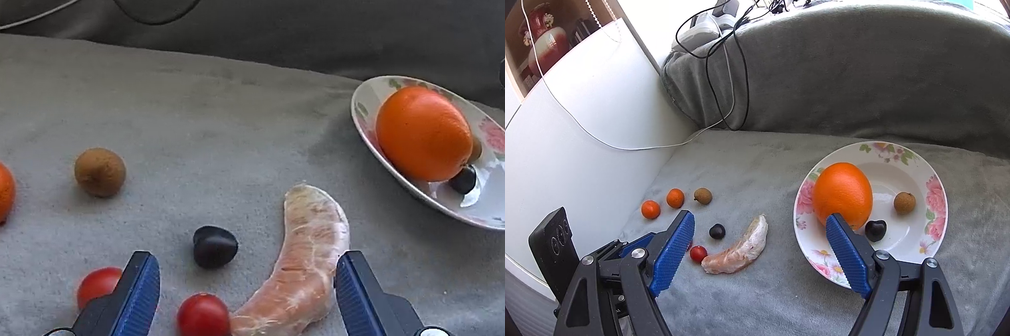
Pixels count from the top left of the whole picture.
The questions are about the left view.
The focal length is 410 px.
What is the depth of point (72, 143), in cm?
24.6
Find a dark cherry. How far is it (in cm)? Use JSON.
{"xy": [214, 246], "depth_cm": 20.3}
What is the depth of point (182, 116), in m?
0.291
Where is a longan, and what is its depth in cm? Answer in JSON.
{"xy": [99, 170], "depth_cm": 21.1}
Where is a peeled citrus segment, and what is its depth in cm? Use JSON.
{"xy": [306, 271], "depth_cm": 19.5}
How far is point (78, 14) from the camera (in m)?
0.339
